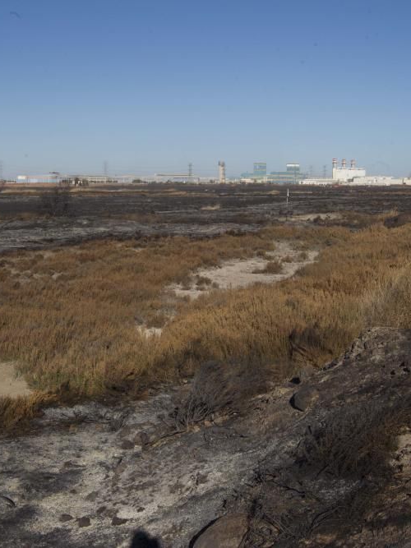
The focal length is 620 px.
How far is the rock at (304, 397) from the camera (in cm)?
600.8
